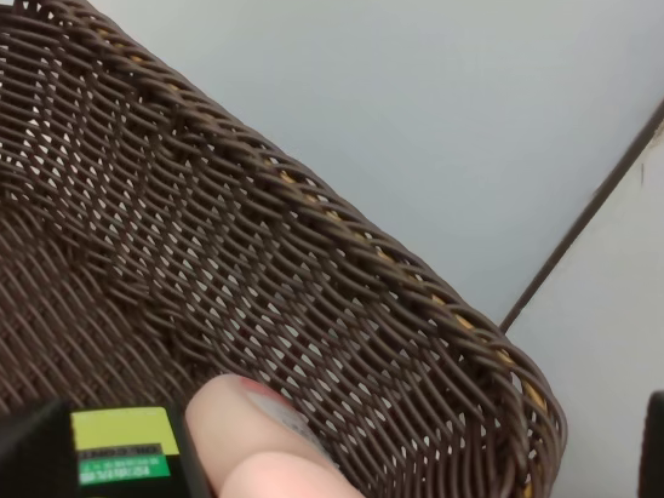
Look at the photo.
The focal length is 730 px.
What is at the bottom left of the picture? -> It is a black item with a yellow-green and green label on it.
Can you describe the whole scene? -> A dark brown wicker basket takes up much of the view, with pale, whitish surfaces behind it and to the right. Near the bottom are a black item with a green label and a smooth pinkish-beige object. Blurry dark shapes show at the lower left and right edges.
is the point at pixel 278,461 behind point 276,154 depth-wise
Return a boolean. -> False
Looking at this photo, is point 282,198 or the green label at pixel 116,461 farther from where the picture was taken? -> It's point 282,198.
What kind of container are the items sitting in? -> A brown woven basket.
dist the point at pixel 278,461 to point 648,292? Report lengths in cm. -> approx 13 centimetres
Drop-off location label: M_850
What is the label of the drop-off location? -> The drop-off location is labelled M_850.
